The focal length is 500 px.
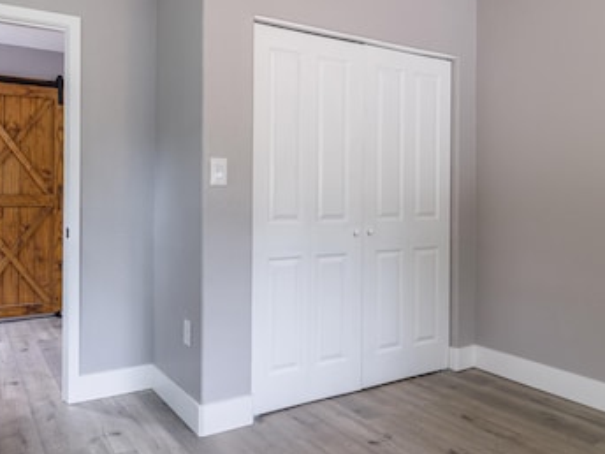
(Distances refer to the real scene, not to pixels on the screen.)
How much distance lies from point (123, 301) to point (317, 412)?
4.28 ft

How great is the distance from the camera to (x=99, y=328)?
2.91 metres

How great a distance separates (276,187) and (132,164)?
3.05ft

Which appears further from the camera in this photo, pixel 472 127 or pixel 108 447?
pixel 472 127

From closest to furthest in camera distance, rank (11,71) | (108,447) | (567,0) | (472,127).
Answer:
(108,447), (567,0), (472,127), (11,71)

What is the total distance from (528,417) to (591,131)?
1.66 metres

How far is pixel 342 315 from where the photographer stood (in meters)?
3.11

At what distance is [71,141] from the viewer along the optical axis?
2.74m

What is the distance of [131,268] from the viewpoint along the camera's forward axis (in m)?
3.00

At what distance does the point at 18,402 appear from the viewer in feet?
9.24

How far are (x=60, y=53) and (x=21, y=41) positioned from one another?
43cm

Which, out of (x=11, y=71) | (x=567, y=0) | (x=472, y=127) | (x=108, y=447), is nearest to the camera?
(x=108, y=447)

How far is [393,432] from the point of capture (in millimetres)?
2694

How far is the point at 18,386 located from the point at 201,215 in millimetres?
1731

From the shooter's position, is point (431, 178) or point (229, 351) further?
point (431, 178)

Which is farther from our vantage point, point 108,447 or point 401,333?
point 401,333

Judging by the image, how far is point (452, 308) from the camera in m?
3.66

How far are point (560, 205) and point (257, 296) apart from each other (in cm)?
194

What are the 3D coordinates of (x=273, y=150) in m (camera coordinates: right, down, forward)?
(-0.17, -0.44, 2.76)

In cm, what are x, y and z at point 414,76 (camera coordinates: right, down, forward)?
(73, -101, 333)

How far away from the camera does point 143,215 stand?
302cm

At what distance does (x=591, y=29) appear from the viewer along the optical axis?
2982 mm

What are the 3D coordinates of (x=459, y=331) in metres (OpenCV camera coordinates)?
(1.07, 0.71, 3.66)
